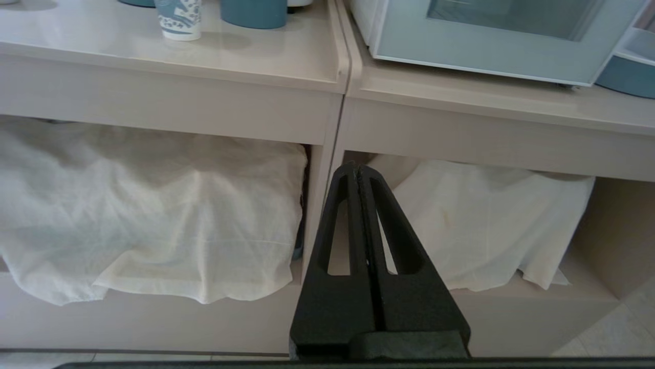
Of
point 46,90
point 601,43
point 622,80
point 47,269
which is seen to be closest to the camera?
point 46,90

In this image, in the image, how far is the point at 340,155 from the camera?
529 mm

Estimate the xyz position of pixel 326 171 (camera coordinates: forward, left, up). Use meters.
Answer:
(0.550, 0.006, 0.027)

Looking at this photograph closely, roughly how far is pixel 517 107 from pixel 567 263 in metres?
0.700

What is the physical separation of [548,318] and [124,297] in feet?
3.596

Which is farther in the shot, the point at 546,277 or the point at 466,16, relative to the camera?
the point at 546,277

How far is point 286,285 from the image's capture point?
2.494 feet

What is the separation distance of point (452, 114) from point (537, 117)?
12.8 cm

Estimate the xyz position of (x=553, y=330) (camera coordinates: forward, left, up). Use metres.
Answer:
(0.974, -0.656, -0.418)

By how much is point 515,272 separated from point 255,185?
0.713 meters

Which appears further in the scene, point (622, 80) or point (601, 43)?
point (622, 80)

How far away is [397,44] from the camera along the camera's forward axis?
49.4cm

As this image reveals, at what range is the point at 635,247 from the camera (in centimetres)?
84.9

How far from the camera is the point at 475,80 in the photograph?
0.537 m

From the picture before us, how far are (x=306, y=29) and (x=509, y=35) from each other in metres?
0.329

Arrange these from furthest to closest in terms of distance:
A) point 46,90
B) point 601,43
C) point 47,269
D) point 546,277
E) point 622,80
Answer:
point 546,277 > point 47,269 > point 622,80 > point 601,43 > point 46,90

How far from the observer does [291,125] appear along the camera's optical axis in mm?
487

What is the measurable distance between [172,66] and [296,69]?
0.157 m

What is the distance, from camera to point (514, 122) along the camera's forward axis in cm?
49.3

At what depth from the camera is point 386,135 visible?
50.3cm

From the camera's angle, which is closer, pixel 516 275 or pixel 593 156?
pixel 593 156

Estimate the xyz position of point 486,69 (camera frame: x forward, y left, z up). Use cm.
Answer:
(52.8, -24.8, 18.7)

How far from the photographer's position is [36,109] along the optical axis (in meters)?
0.452
